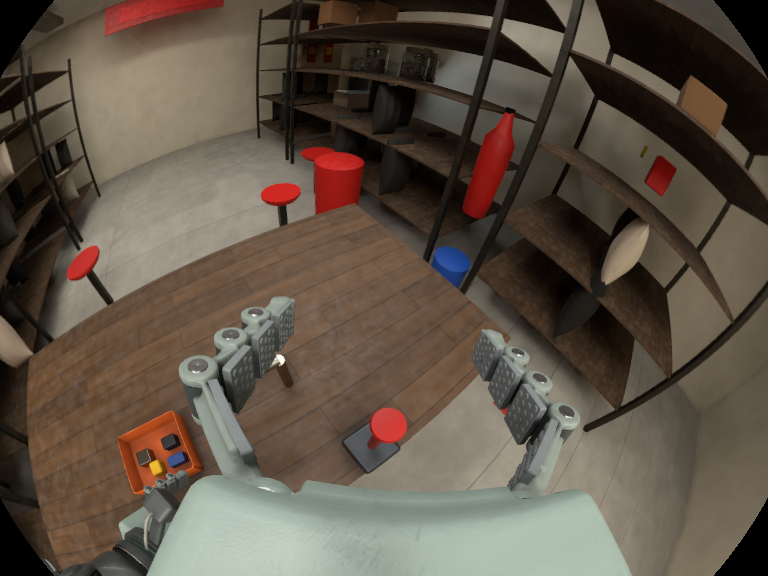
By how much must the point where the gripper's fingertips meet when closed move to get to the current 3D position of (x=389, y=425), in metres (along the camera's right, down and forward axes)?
(0.006, 0.170, 0.195)

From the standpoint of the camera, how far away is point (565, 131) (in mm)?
2010

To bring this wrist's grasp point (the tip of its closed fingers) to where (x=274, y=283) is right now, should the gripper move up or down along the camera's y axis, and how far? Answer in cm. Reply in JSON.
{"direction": "up", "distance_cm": 4.2}

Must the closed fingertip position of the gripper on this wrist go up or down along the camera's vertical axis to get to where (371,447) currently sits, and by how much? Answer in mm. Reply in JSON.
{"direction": "down", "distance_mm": 304}

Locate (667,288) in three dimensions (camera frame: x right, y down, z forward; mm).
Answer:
(2517, 4, 1363)

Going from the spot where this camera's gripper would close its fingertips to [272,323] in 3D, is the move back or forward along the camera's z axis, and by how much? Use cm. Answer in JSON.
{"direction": "back", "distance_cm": 3.4}

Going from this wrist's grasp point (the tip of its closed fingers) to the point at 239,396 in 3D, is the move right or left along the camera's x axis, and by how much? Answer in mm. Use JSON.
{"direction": "left", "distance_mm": 56}

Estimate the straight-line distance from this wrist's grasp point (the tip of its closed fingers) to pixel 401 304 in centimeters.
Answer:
73.6

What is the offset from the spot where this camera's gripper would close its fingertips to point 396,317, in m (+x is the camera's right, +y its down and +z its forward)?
(0.038, 0.068, 0.694)

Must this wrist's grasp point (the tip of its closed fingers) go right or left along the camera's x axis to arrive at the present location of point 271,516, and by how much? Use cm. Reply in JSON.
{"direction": "left", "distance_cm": 1.9}

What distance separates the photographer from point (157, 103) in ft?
8.846

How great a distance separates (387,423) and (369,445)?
0.189m

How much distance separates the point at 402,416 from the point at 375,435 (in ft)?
0.162

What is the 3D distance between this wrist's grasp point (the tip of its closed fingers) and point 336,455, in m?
0.550

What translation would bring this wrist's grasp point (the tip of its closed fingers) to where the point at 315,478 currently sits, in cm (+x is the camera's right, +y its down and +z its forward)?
(-16.1, 41.5, 34.0)

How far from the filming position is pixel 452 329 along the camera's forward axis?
84.1cm

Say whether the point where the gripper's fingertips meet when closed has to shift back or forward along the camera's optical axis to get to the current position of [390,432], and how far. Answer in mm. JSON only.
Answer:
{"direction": "forward", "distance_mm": 189}

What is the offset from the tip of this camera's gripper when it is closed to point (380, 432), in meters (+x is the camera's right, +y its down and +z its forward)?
(-0.007, 0.177, 0.187)

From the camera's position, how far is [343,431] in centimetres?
57.9
